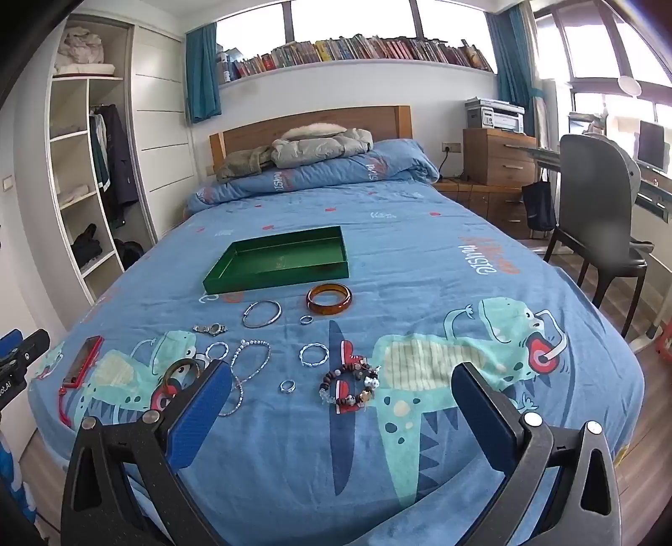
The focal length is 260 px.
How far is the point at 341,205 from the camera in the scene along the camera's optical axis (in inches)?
39.56

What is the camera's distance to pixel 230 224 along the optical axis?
958mm

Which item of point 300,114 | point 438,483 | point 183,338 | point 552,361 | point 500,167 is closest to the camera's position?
point 438,483

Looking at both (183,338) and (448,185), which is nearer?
(183,338)

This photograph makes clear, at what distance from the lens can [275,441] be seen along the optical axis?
0.772 feet

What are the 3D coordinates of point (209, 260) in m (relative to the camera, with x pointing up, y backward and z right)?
(0.073, -0.660, -0.374)

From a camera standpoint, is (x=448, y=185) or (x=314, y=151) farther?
(x=448, y=185)

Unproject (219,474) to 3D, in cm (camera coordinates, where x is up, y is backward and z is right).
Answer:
(-20.1, -19.9, -13.0)

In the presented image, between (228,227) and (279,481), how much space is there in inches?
36.79

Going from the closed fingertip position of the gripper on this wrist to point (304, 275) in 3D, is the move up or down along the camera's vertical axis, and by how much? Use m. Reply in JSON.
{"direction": "up", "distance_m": 0.057}

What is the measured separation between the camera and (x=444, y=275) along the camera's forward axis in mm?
466

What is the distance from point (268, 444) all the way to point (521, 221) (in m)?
2.150

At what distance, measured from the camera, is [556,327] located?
11.73 inches

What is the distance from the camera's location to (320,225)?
2.610 ft

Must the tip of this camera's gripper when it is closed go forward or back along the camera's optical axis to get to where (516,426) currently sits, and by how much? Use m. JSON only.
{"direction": "back", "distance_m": 0.071}

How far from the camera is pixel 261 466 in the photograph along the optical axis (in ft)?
0.694

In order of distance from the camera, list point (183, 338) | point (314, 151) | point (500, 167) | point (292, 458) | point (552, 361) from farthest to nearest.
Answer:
point (500, 167) → point (314, 151) → point (183, 338) → point (552, 361) → point (292, 458)

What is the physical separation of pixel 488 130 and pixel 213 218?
70.40 inches

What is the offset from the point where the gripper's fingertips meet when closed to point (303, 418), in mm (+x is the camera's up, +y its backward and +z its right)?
(-109, -128, -44)

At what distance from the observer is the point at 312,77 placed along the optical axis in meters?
1.465

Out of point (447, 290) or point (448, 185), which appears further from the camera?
point (448, 185)

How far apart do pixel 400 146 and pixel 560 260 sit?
1449 mm

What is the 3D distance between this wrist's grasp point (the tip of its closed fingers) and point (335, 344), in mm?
221

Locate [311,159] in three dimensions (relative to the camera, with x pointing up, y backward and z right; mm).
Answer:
(723, -1346, -178)

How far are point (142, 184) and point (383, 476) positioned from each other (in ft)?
5.987

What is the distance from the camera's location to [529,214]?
1.401m

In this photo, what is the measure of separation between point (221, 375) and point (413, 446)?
213 mm
